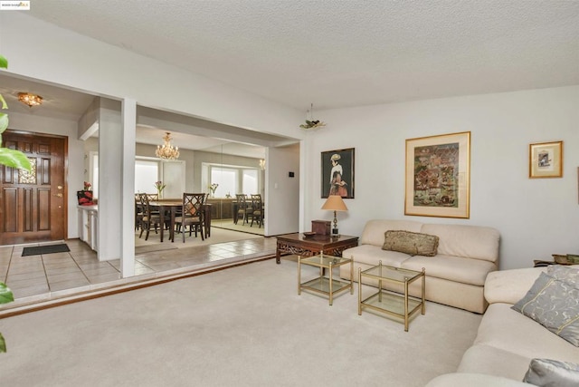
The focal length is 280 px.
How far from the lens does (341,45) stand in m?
2.84

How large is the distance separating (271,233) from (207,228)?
1.44 meters

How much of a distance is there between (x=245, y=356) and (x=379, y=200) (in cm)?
329

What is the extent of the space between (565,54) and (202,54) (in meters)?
3.62

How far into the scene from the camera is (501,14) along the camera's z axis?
2.19m

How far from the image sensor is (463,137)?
377 centimetres

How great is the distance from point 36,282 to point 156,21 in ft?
9.96

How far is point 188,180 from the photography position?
8445mm

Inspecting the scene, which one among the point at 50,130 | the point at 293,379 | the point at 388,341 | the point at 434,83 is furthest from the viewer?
the point at 50,130

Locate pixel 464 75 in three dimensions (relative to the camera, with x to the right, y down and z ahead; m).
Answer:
(2.00, -1.34, 3.23)

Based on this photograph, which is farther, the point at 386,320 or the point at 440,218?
the point at 440,218

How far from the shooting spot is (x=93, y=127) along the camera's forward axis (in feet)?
15.5

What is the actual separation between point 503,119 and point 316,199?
3.07 metres

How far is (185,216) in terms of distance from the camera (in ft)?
19.1

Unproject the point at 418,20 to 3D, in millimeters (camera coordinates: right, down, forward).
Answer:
(1070, -1435, 2348)

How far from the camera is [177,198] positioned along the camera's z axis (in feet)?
27.2

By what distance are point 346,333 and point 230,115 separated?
3296 mm

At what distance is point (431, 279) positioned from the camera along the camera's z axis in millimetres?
2928

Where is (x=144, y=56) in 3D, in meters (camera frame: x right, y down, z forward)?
(-1.71, -1.61, 3.33)

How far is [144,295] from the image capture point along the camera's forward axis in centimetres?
303

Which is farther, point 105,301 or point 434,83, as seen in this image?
point 434,83

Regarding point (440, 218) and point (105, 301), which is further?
point (440, 218)

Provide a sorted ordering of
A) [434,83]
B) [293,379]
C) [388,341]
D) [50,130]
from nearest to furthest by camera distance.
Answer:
[293,379]
[388,341]
[434,83]
[50,130]
